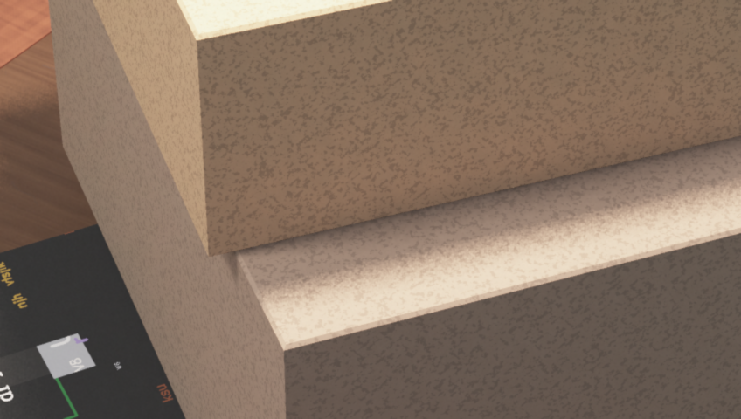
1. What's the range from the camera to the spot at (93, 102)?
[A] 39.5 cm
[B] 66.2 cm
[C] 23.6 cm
[B] 66.2 cm
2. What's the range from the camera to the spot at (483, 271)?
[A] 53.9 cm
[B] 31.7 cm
[A] 53.9 cm
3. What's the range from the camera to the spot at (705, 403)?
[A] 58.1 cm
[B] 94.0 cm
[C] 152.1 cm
[A] 58.1 cm
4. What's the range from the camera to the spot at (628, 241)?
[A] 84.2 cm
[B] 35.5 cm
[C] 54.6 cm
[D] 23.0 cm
[C] 54.6 cm
